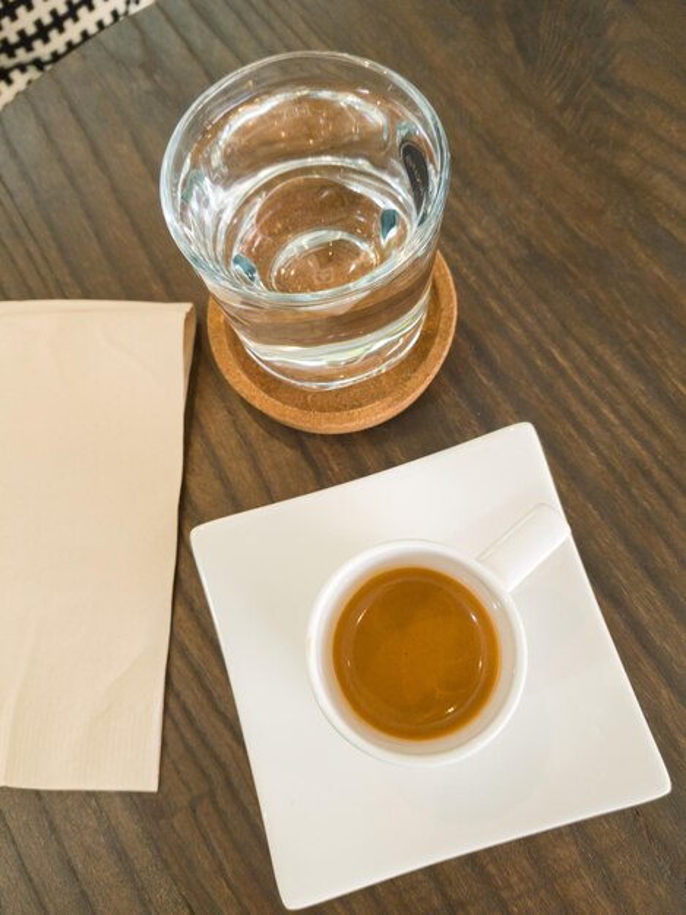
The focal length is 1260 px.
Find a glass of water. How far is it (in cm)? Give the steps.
Pixel: (310, 212)
Edge pixels: (284, 54), (343, 385)
Size in the image = √((343 - 284)² + (385 - 54)²) = 336 px
Real size ≈ 11.1 cm
Distance from the camera = focal length · real size / size in the image = 1260 · 11.1 / 336 = 41.6 cm
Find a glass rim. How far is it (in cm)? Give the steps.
Pixel: (344, 288)
Edge pixels: (160, 198), (449, 177)
Size in the image = √((449 - 160)² + (198 - 177)²) = 290 px
Real size ≈ 8.6 cm
Distance from the camera = focal length · real size / size in the image = 1260 · 8.6 / 290 = 37.4 cm
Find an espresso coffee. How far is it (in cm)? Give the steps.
Pixel: (416, 654)
Edge pixels: (379, 575), (452, 731)
Size in the image = √((452 - 379)² + (731 - 575)²) = 172 px
Real size ≈ 5.3 cm
Distance from the camera = focal length · real size / size in the image = 1260 · 5.3 / 172 = 38.8 cm
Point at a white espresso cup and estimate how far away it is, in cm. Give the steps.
Pixel: (492, 598)
Edge pixels: (340, 733), (556, 510)
Size in the image = √((556 - 340)² + (733 - 510)²) = 310 px
Real size ≈ 9.0 cm
Distance from the camera = focal length · real size / size in the image = 1260 · 9.0 / 310 = 36.6 cm
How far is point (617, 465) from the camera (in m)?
0.411
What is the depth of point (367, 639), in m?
0.389
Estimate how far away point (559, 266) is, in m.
0.434
